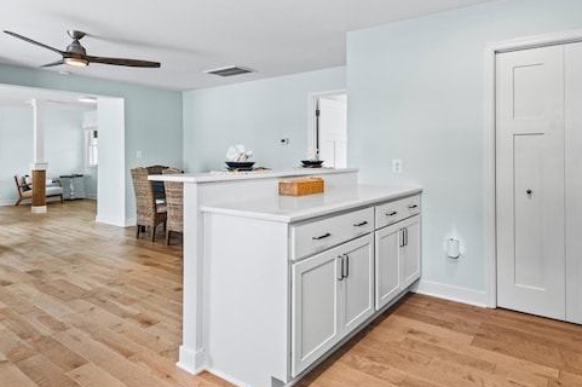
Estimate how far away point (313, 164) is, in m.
3.414
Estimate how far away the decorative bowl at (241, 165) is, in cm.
262.9
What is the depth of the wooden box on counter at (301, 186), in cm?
249.2
